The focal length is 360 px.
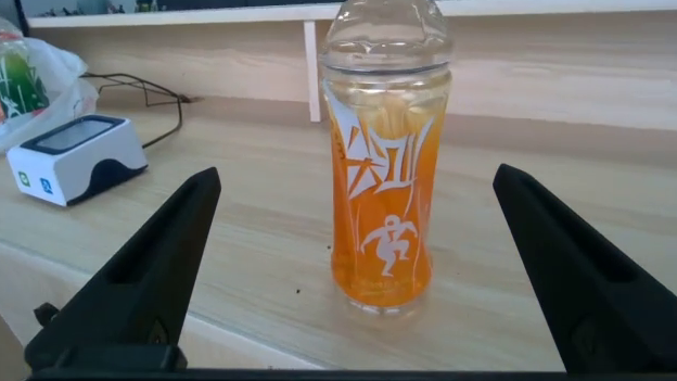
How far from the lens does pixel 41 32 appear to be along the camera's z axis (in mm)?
926

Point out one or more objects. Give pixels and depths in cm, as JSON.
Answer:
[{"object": "orange bottle", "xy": [384, 169], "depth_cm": 16.4}]

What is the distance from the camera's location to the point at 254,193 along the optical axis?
15.62 inches

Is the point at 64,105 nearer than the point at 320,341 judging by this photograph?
No

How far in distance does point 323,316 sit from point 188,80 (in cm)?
72.7

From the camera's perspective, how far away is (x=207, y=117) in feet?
2.133

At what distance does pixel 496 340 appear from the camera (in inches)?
8.89

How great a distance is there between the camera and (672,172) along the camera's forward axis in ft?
1.307

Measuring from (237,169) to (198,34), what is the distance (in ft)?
1.449

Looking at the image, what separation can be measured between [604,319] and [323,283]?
0.706 feet

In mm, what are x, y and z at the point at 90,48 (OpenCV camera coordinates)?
(-621, -356, 881)

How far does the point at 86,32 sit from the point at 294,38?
1.903 ft

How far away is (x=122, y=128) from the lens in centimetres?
42.2

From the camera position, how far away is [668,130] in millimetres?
486

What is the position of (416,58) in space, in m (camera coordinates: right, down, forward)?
(0.030, -0.051, 0.139)

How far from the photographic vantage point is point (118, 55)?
856 millimetres

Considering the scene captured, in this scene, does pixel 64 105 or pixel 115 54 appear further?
pixel 115 54
